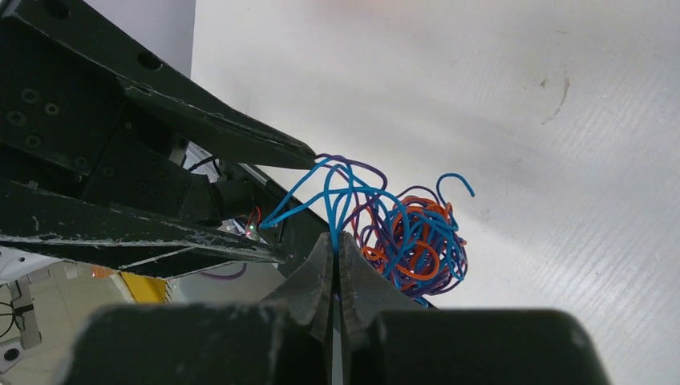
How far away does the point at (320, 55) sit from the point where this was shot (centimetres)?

42.2 centimeters

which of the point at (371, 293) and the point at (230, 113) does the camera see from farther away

the point at (230, 113)

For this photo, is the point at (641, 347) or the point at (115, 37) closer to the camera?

the point at (115, 37)

